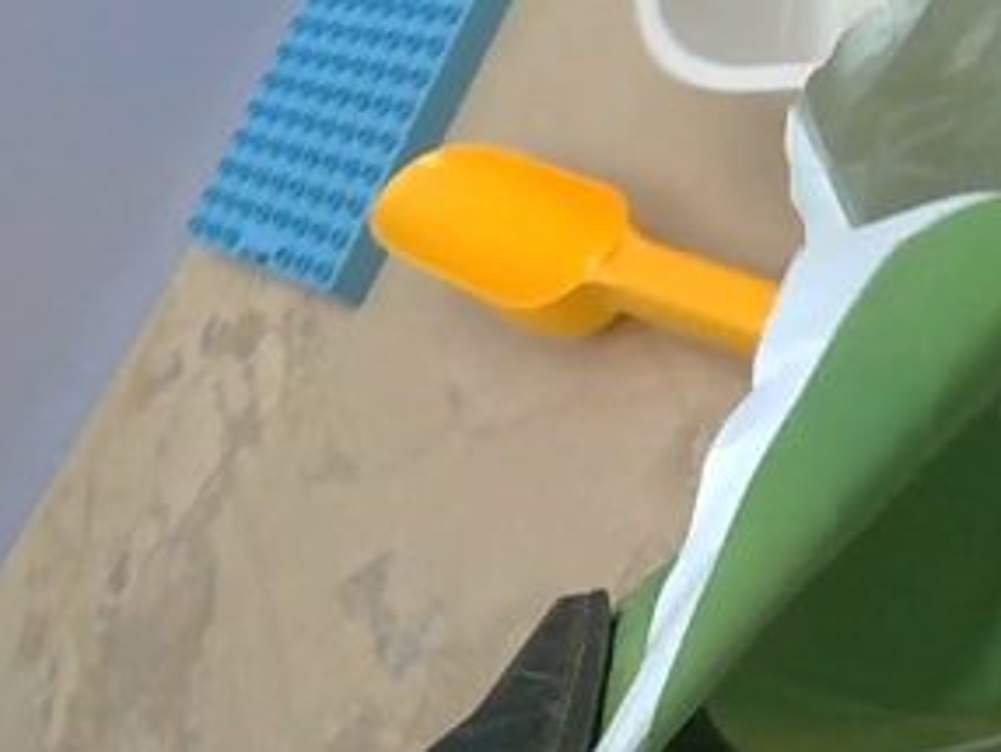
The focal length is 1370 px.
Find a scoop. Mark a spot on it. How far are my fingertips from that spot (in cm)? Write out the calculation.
Where the fingertips would meet: at (615, 628), depth ~ 14.8 cm
Scoop: at (533, 236), depth ~ 48.4 cm
Ahead = object depth - fingertip depth = 48.4 - 14.8 = 33.6 cm
Right of the fingertips ~ -4.7 cm
Down from the fingertips ~ -8.3 cm
Distance = sqrt(ahead**2 + right**2 + down**2) = sqrt(33.6**2 + (-4.7)**2 + (-8.3)**2) = 34.9 cm
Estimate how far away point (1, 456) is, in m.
0.706
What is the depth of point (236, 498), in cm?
60.7
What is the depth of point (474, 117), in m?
0.605
